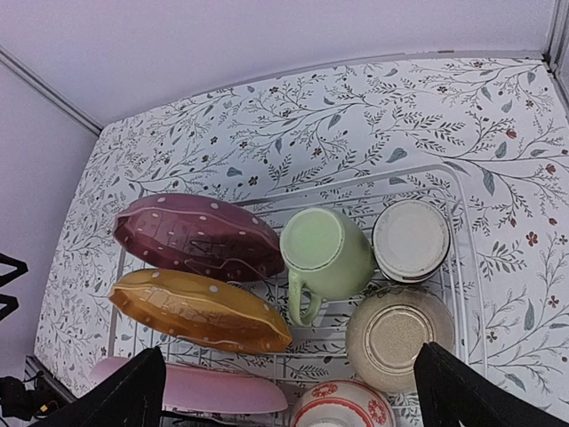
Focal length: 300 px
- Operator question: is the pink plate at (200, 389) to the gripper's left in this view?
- Yep.
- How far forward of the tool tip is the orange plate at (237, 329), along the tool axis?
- About 0.156 m.
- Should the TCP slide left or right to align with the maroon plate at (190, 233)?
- Left.
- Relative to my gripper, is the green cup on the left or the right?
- Right.
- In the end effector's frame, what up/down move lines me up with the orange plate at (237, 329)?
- Down by 0.152 m.
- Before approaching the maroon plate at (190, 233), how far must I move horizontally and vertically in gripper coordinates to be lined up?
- Left by 0.106 m / down by 0.072 m.
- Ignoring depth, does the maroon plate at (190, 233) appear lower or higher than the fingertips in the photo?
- Higher.
